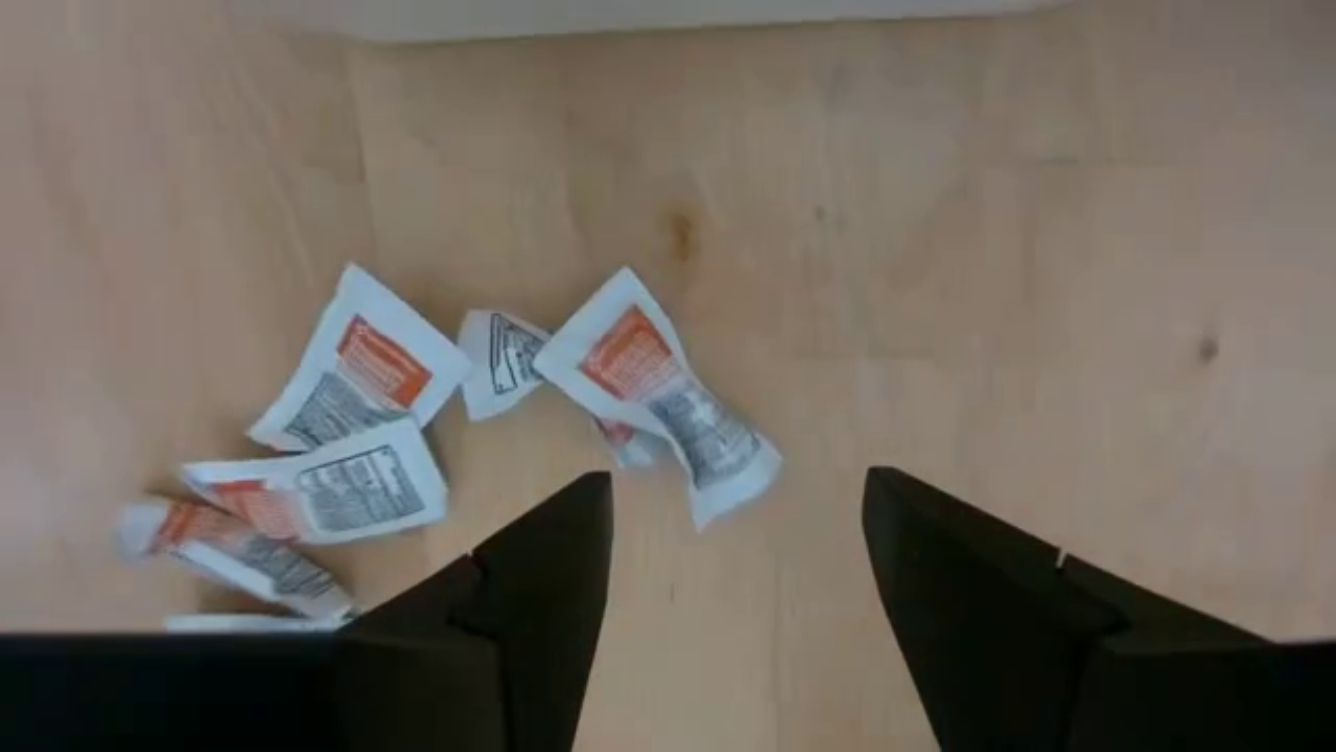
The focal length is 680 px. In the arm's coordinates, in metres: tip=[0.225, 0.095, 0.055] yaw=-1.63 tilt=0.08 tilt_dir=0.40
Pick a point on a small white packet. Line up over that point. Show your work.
Small white packet: pixel (614, 358)
Spot straight below the gripper: (724, 383)
Gap right in the image ≈ -0.026 m
Gap up in the image ≈ 0.009 m
Image right, in the arm's axes = (cos(yaw), sin(yaw)) = (cos(-1.63), sin(-1.63)) = (-0.059, -0.998)
Image up, in the arm's axes = (-sin(yaw), cos(yaw)) = (0.998, -0.059)
Move = gap right × image right + gap up × image up = -0.026 × (-0.059, -0.998) + 0.009 × (0.998, -0.059) = (0.011, 0.025) m
New position = tip + move = (0.225, 0.095) + (0.011, 0.025) = (0.236, 0.120) m
Distance to move = √(0.011² + 0.025²) = 0.027 m
Lined up to begin with (within 0.02 m)? 0.027 ≥ 0.02, so no
